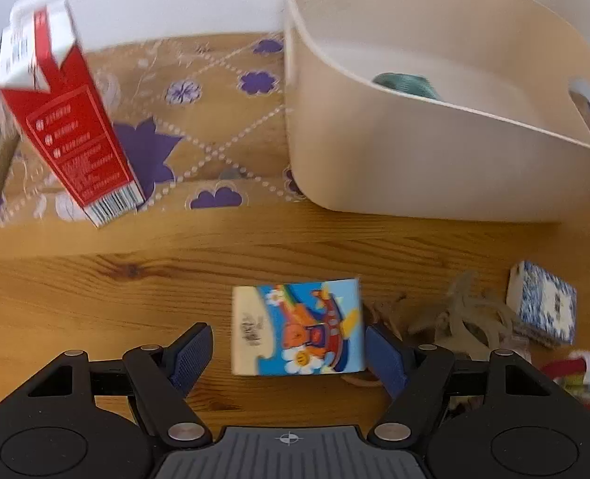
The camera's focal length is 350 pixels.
Input: how far away is the surface at <231, 179> from the camera in this shot
In cm, please. Format: JSON
Output: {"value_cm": 21.3}
Input: is the surface at <318, 40> further away than 15 cm from cam
Format: JSON
Output: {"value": true}
Input: How far is the surface at <169, 384> from where the picture was taken, in cm? Format: JSON
Output: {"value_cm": 7.7}
